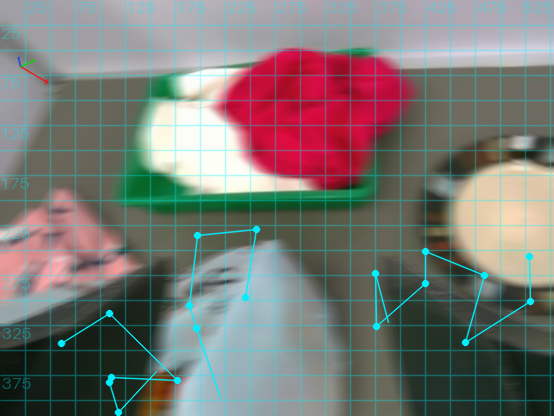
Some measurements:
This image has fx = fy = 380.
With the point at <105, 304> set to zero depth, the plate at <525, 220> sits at 34.7 centimeters.
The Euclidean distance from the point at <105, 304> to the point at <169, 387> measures 42.2 centimeters.
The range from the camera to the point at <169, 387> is 46.0 centimeters.
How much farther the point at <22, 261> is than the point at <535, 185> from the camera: 12.8 centimeters.
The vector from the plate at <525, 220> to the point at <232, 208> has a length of 37.7 centimeters.
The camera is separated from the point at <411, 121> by 55.4 centimeters.
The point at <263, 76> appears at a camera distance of 57.7 centimeters.
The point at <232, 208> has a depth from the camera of 56.1 centimeters.
